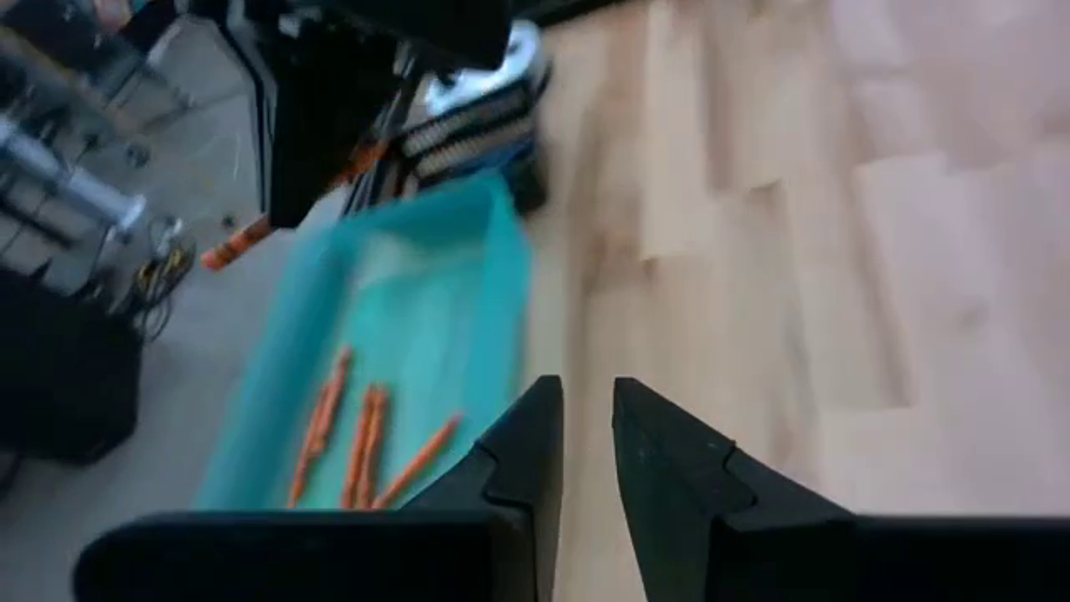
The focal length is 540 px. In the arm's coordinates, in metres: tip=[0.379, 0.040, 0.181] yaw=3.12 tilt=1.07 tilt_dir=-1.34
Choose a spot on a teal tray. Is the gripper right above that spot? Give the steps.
Teal tray: at (403, 290)
Where the gripper would land: (733, 580)
Error right in the image ≈ -0.210 m
Error up in the image ≈ 0.231 m
Image right, in the arm's axes = (cos(yaw), sin(yaw)) = (cos(3.12), sin(3.12)) = (-1.000, 0.022)
Image up, in the arm's axes = (-sin(yaw), cos(yaw)) = (-0.022, -1.000)
Move = error right × image right + error up × image up = -0.210 × (-1.000, 0.022) + 0.231 × (-0.022, -1.000) = (0.205, -0.236) m
Target = tip + move = (0.379, 0.040) + (0.205, -0.236) = (0.584, -0.196) m
Distance to move = √(0.205² + (-0.236)²) = 0.313 m
Lined up (within 0.02 m)? 0.313 ≥ 0.02, so no
